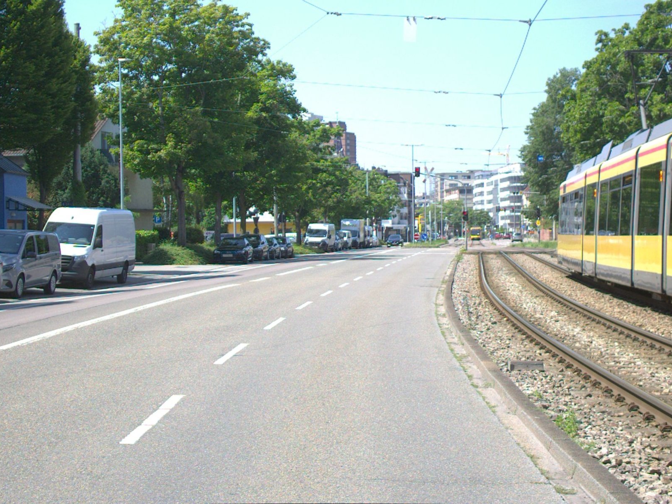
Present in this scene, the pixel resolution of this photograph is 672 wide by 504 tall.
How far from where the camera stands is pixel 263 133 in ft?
260

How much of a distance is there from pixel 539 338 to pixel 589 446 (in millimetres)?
10489

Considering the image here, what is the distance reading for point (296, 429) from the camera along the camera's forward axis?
1110cm

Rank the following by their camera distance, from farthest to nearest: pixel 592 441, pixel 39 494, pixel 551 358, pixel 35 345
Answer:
pixel 35 345
pixel 551 358
pixel 592 441
pixel 39 494

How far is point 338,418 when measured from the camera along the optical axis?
1156 cm

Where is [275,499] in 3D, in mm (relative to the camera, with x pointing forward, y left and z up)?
(8127, 339, -1388)

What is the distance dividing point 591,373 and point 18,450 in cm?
736

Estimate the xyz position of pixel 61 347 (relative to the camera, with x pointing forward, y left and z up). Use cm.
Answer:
(1847, 354, -123)

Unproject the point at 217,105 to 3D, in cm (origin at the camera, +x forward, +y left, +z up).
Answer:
(7969, 656, 806)

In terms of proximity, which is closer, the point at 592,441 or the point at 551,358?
the point at 592,441

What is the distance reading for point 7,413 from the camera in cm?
1186

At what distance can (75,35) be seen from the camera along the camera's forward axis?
5312 centimetres

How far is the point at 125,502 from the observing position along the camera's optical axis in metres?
8.08

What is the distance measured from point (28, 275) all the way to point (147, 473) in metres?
31.7

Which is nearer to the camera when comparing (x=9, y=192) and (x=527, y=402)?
(x=527, y=402)

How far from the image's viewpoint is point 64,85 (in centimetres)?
5079

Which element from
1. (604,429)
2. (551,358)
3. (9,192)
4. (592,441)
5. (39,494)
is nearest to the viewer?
(39,494)

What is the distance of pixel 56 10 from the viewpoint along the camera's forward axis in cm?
4961

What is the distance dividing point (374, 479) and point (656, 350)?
36.3ft

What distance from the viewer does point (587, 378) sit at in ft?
49.8

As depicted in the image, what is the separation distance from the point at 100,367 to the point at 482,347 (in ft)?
16.1

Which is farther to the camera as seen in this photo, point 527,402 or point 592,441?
point 527,402

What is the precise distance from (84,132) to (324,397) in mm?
49930
